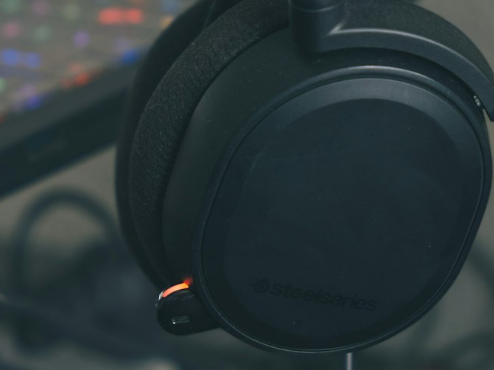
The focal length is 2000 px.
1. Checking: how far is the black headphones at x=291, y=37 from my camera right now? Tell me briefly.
Looks like 50.0cm.
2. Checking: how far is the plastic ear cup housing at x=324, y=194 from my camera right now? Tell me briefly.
Looks like 50.7cm.
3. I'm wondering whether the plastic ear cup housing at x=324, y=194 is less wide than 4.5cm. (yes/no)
no
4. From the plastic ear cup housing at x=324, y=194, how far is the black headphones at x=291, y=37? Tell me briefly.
Somewhere around 4.1cm.
